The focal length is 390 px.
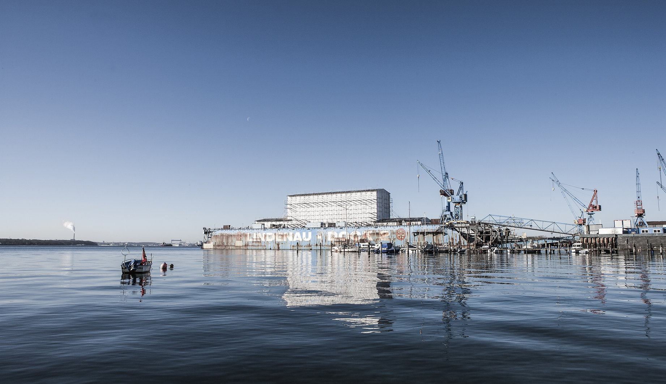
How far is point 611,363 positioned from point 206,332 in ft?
49.9

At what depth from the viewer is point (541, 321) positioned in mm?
18562

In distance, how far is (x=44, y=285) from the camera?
36.5m

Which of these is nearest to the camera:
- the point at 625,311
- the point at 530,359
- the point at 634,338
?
the point at 530,359

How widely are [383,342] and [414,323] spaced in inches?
147

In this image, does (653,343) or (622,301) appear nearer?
(653,343)

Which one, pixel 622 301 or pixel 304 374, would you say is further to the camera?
pixel 622 301

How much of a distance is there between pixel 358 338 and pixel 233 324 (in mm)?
6480

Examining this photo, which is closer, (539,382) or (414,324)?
(539,382)

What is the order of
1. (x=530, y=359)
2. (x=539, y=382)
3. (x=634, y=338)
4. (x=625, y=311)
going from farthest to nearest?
(x=625, y=311) > (x=634, y=338) > (x=530, y=359) > (x=539, y=382)

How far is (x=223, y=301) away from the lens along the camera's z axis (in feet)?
83.6

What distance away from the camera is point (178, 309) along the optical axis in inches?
900

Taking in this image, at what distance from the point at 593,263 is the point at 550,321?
183 ft

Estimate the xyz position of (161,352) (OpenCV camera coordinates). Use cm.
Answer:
(-619, 576, 1388)

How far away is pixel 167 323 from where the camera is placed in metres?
18.8

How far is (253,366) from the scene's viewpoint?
1219cm

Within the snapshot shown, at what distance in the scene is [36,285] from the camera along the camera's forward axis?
36812 millimetres

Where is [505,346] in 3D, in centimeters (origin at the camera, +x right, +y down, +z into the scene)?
(638, 571, 1424)

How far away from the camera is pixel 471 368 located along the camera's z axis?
38.9ft

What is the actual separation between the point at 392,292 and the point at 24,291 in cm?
2979

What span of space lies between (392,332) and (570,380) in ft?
22.9

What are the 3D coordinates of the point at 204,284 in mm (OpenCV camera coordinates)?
(-12403, 8855, 37094)

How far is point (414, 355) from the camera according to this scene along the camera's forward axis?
13.2 meters
